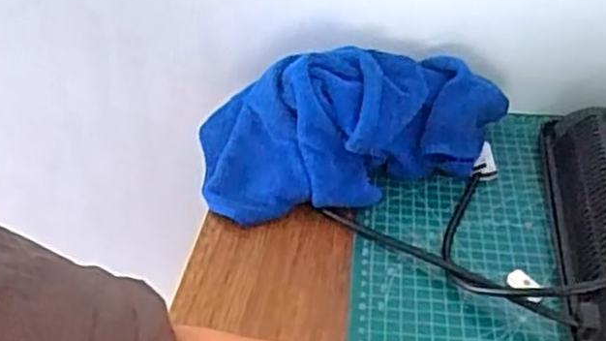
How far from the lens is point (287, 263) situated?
1.765 ft

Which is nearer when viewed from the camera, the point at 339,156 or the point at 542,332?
the point at 542,332

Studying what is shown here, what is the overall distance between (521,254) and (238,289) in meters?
0.21

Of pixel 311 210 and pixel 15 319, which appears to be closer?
pixel 15 319

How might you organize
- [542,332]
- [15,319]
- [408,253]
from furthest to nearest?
[408,253] > [542,332] > [15,319]

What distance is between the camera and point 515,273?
1.688 feet

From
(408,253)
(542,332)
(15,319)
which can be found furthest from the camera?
(408,253)

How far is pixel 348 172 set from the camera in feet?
1.84

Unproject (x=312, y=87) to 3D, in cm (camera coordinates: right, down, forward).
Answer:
(0.7, -6.2, 55.8)

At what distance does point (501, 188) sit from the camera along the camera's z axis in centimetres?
59.4

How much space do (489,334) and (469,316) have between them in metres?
0.02

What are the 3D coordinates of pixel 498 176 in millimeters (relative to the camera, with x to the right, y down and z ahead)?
(159, 5, 603)

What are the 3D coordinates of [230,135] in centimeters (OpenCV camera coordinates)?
(-5.7, -2.8, 59.7)

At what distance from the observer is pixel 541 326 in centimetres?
48.0

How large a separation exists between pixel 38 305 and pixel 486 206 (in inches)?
14.74

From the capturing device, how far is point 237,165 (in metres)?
0.59

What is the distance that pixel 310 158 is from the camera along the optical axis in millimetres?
563

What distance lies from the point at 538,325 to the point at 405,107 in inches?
7.48

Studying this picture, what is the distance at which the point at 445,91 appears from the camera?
0.57 m

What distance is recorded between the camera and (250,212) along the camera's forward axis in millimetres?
571

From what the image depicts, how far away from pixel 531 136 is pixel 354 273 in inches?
8.91

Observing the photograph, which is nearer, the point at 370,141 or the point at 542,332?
the point at 542,332
